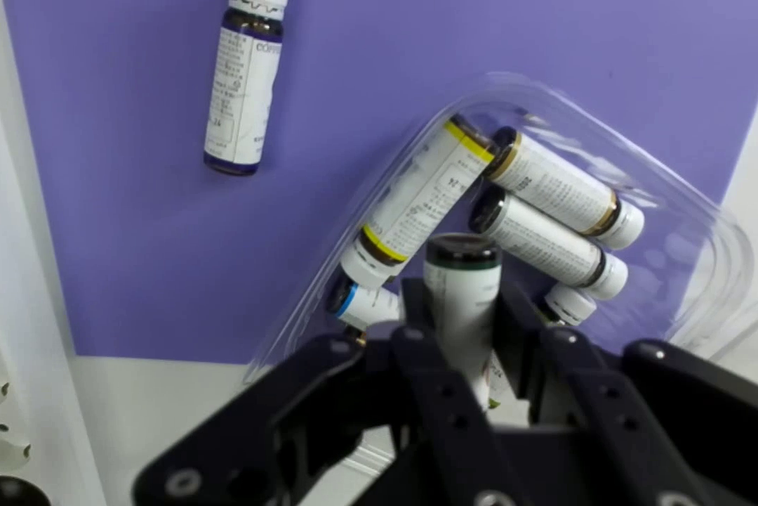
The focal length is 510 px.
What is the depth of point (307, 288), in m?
0.27
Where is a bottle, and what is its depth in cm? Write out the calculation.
Location: (249, 50)
Endpoints: (214, 81), (271, 89)
Span in the image = √((271 − 214)² + (89 − 81)²) = 58 px
Physical span ≈ 2.3 cm
Distance = focal length × physical span ÷ span in the image = 510 × 2.3 ÷ 58 = 20.2 cm
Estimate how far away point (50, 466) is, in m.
0.28
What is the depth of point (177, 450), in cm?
8.8
